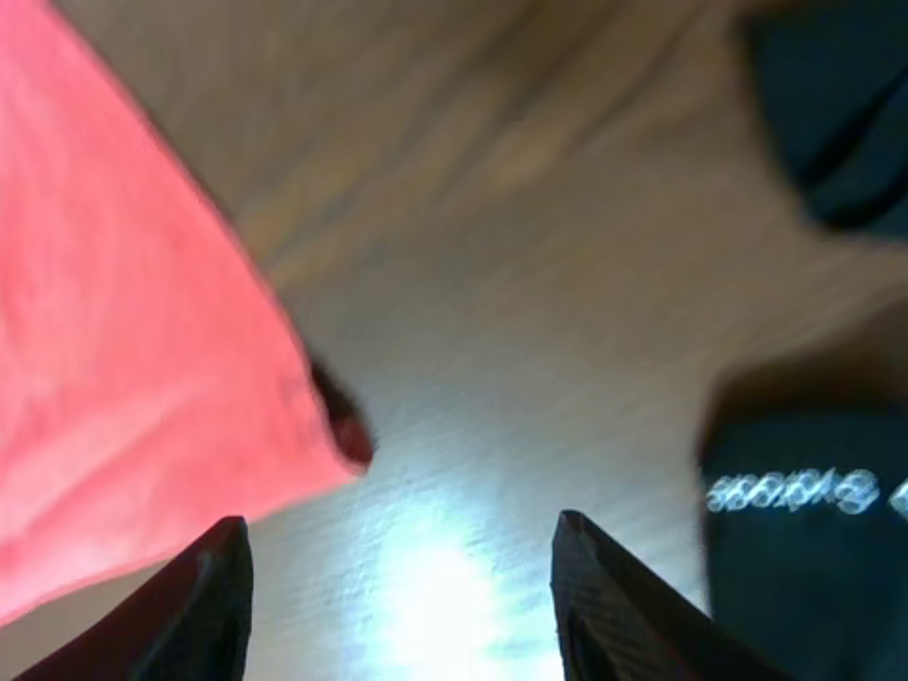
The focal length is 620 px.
Input: Lateral offset direction of the black garment at (880,72) relative to the TCP: left or right?
Output: Right, I think.
Input: How much farther forward along the approach axis is the black garment at (880,72) than the fingertips?
Output: 12.2 centimeters along the approach axis.
